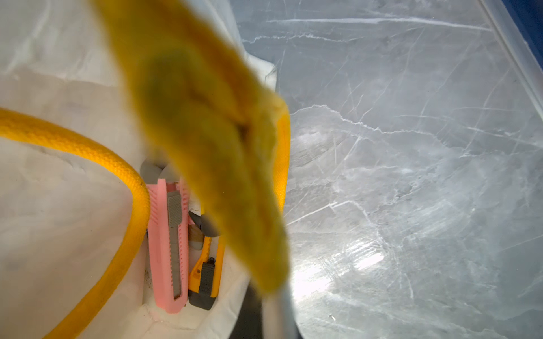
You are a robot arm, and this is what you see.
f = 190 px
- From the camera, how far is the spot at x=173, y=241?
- 16.7 centimetres
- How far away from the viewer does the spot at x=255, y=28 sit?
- 22.4 centimetres
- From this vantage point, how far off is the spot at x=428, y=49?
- 20.3 centimetres
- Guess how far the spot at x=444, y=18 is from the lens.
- 20.0 centimetres
